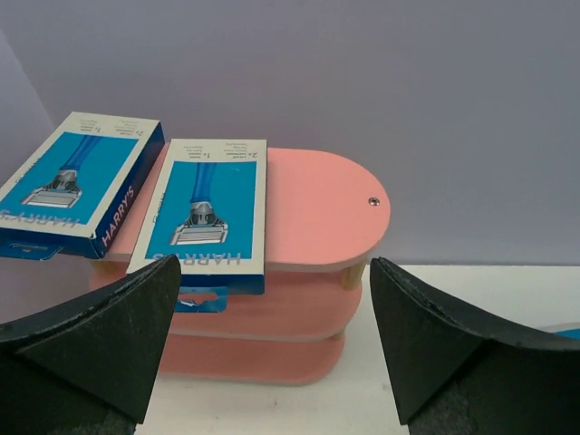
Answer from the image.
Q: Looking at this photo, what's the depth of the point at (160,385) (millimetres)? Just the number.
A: 601
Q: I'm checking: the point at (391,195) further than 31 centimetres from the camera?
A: Yes
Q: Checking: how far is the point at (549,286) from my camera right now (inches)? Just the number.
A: 30.1
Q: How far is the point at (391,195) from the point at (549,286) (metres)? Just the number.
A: 0.448
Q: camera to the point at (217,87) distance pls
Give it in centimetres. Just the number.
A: 47.3
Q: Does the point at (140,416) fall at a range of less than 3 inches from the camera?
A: No
